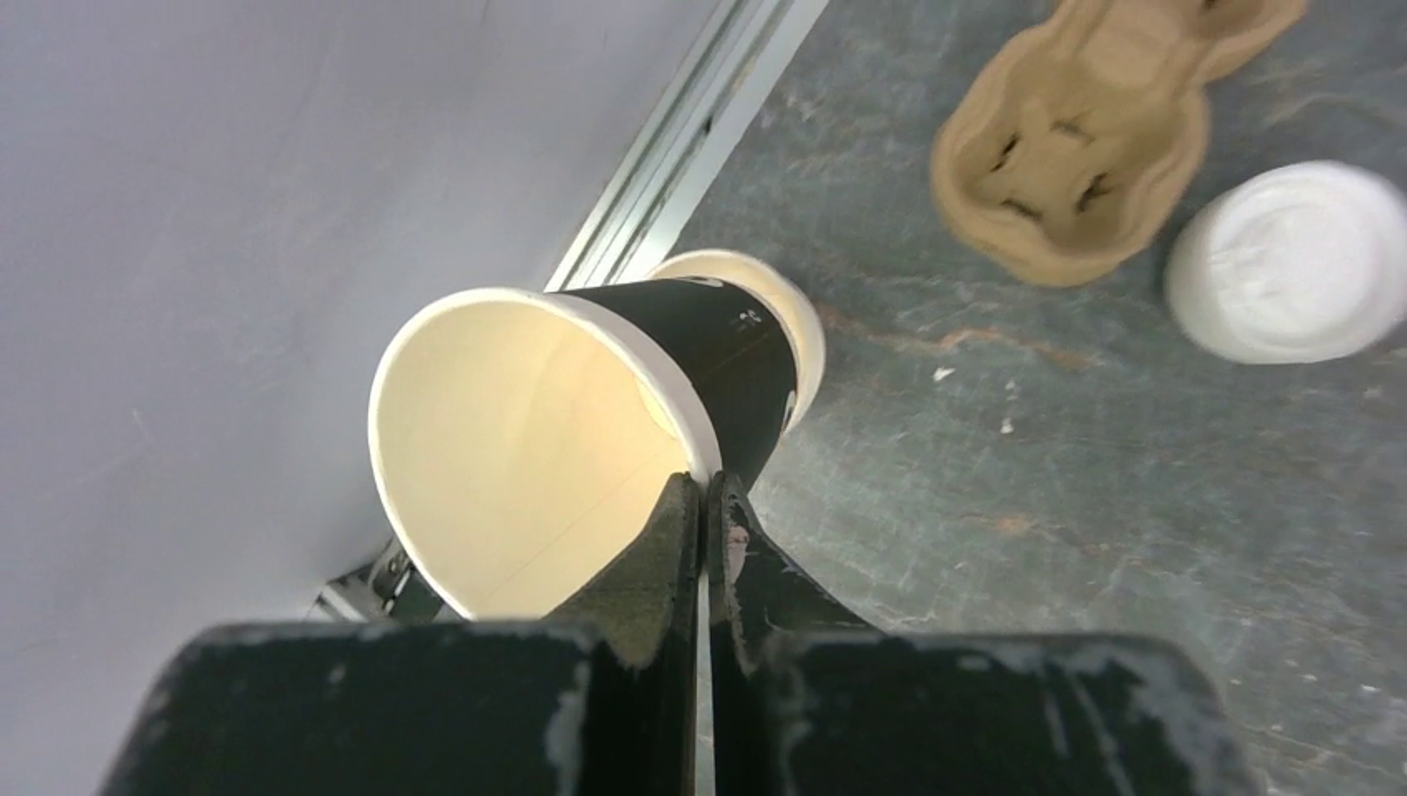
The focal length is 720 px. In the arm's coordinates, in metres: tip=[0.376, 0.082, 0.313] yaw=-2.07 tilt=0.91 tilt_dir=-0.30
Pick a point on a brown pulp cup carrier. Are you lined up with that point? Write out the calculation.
Brown pulp cup carrier: at (1094, 123)
Going straight down, the gripper lands at: (831, 430)
Gap right in the picture ≈ 0.137 m
Gap up in the picture ≈ 0.154 m
Picture right, in the arm's axes = (cos(yaw), sin(yaw)) = (cos(-2.07), sin(-2.07)) = (-0.479, -0.878)
Picture up, in the arm's axes = (-sin(yaw), cos(yaw)) = (0.878, -0.479)
Move = gap right * picture right + gap up * picture up = 0.137 * (-0.479, -0.878) + 0.154 * (0.878, -0.479) = (0.070, -0.194) m
New position = tip + move = (0.376, 0.082) + (0.070, -0.194) = (0.446, -0.112) m
Length of the move = sqrt(0.070^2 + (-0.194)^2) = 0.206 m
Lined up (within 0.02 m)? 0.206 >= 0.02, so no
